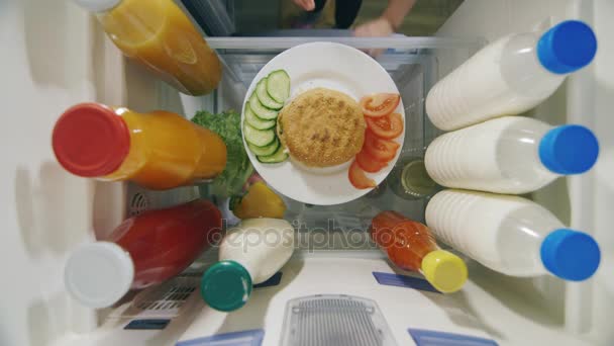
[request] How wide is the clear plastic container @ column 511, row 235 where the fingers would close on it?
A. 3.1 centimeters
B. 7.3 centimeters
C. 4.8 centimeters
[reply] B.
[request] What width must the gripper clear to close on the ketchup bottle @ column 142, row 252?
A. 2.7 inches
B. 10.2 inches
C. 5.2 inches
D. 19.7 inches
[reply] A.
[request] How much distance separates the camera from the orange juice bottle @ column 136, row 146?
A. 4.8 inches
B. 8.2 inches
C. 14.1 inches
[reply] C.
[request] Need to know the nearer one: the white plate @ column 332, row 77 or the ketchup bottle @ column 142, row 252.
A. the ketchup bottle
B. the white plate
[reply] A.
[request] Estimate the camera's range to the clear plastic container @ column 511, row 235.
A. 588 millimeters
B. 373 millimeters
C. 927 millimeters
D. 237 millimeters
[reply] B.
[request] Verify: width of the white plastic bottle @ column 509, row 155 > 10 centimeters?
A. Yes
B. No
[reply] B.
